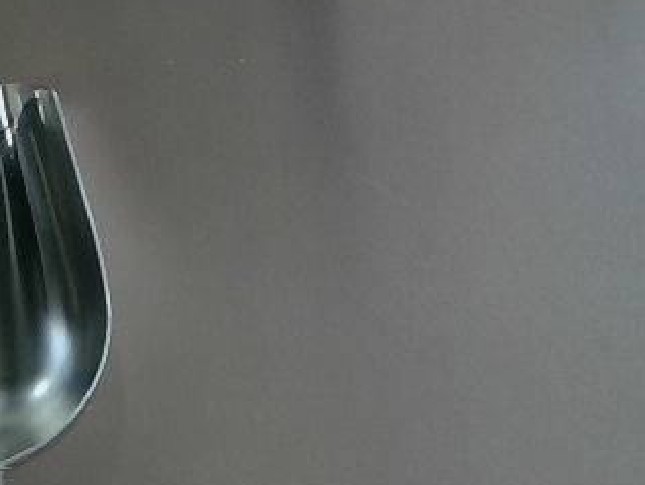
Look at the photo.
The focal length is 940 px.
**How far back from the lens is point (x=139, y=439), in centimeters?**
Looks like 33.7 cm.

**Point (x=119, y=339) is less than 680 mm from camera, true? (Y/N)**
Y

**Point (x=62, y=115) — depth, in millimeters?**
It's 335 mm away.

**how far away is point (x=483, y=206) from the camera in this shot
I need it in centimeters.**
Close to 36.2 cm.

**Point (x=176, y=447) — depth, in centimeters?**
33.8 cm from the camera.

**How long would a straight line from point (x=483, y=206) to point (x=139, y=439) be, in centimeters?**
Close to 15.4 cm.

